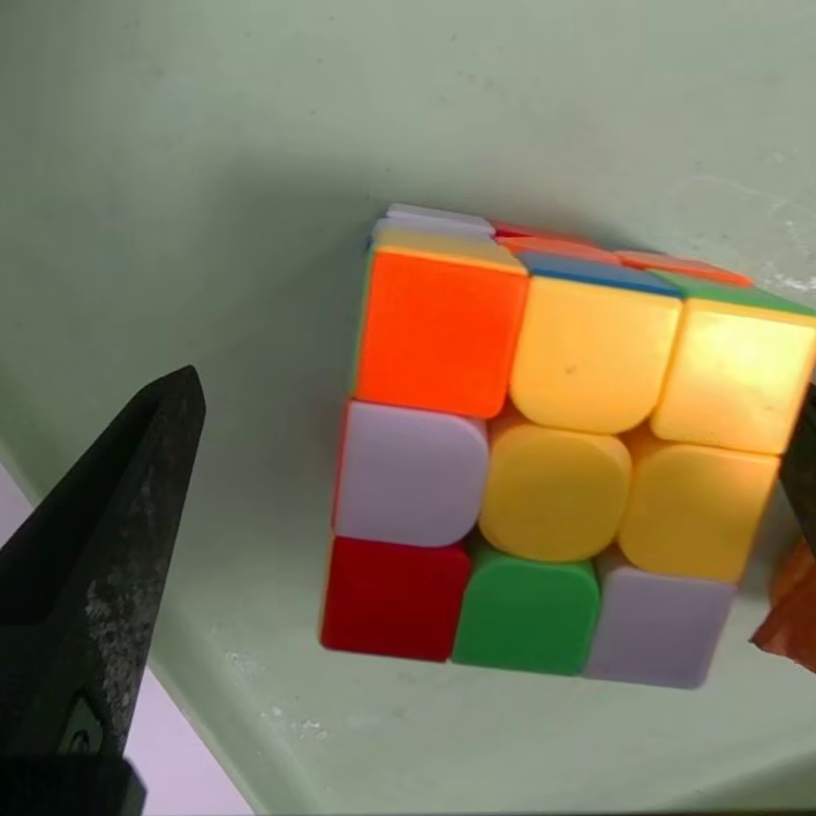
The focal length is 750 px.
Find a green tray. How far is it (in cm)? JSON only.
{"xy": [99, 171], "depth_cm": 13.4}
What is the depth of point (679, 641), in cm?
10.2
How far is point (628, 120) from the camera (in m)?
0.13
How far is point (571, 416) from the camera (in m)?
0.09
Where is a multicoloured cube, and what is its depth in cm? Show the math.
Position in the image: (581, 372)
Edge pixels: (344, 423), (772, 485)
Size in the image = sqrt((772 - 344)**2 + (485 - 423)**2) = 432 px
Actual size ~ 5.5 cm
Distance = focal length * actual size / size in the image = 750 * 5.5 / 432 = 9.5 cm
